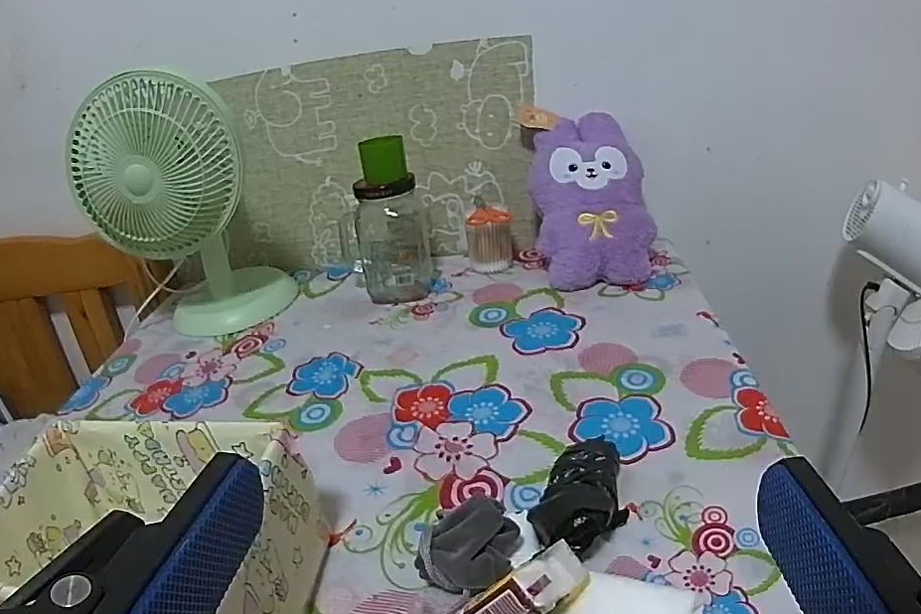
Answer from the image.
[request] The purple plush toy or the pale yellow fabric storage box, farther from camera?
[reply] The purple plush toy.
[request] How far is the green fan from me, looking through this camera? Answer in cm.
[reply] 53.5 cm.
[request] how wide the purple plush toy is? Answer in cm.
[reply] 12.3 cm.
